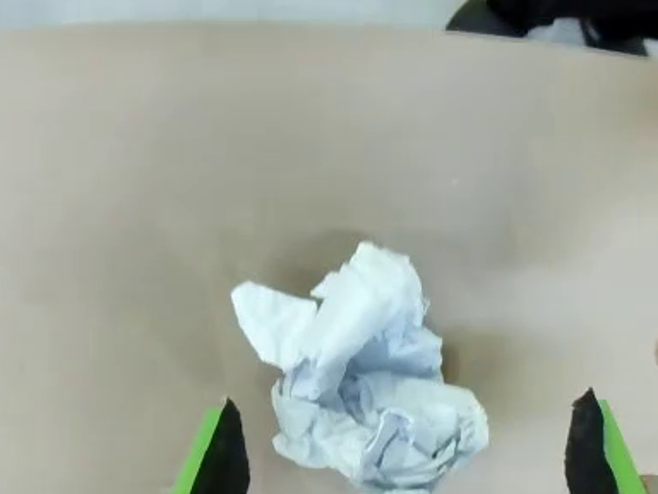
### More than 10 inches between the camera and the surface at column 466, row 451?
No.

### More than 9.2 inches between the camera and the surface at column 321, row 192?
No.

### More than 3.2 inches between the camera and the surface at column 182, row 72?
Yes.

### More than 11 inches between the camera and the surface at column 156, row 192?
No.

